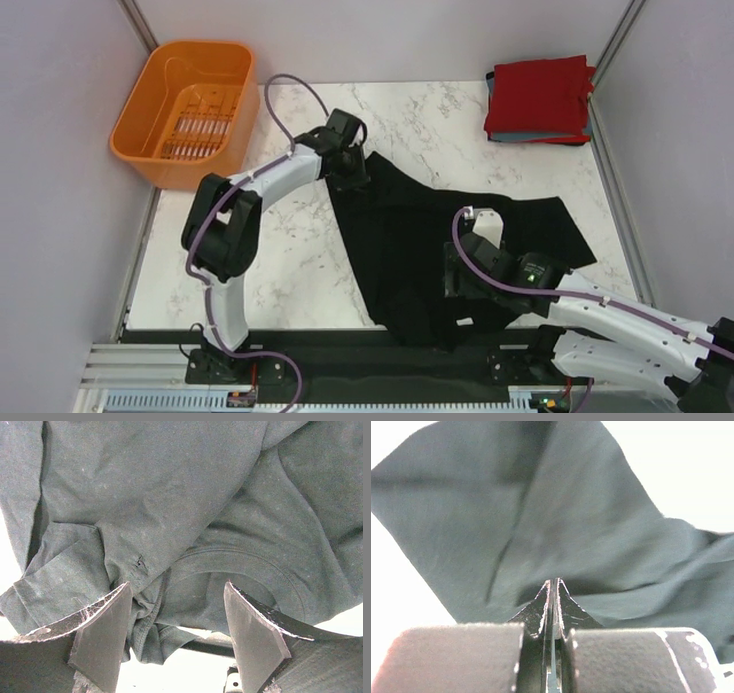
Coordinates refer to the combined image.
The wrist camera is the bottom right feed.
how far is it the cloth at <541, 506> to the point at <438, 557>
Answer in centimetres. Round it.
8 centimetres
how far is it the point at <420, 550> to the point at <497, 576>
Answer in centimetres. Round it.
6 centimetres
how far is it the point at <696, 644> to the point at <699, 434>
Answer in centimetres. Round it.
24 centimetres
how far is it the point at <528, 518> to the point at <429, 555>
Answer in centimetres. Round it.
8 centimetres
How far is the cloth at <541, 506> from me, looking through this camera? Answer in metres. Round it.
0.15 metres
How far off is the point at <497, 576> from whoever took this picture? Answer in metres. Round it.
0.18 metres
